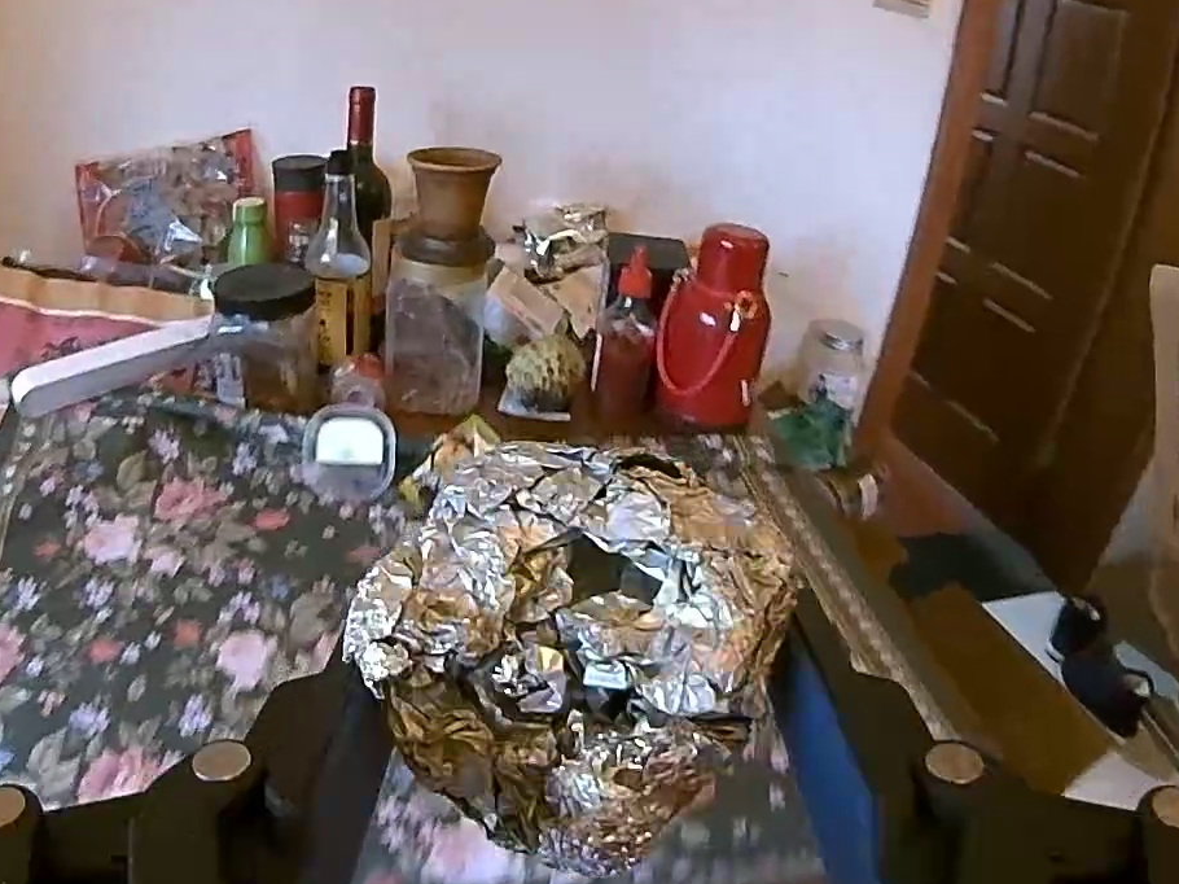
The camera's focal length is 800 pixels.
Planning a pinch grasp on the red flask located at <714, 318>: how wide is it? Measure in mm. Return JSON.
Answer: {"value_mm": 99}
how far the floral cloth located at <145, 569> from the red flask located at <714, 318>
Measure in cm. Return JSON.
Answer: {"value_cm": 52.3}
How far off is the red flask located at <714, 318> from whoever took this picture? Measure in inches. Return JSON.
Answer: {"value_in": 28.2}
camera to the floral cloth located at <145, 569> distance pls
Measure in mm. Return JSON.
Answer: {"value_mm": 511}
